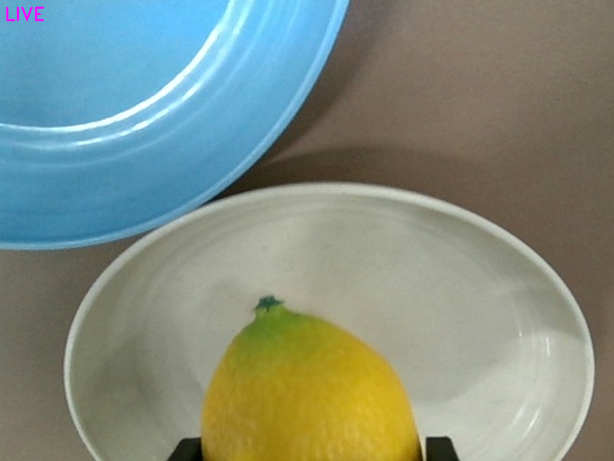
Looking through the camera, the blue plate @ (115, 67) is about 15.9 centimetres away.
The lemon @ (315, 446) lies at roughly 12.8 centimetres from the camera.
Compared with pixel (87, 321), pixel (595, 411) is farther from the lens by 4.5 centimetres.
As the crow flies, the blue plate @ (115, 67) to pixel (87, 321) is 8.1 centimetres.
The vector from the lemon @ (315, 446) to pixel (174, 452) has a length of 4.2 centimetres.
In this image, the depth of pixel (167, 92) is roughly 16.1 centimetres.
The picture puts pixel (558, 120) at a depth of 17.0 centimetres.
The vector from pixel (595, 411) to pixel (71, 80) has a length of 24.2 centimetres.
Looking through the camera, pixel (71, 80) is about 16.2 centimetres away.
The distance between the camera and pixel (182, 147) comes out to 16.2 centimetres.
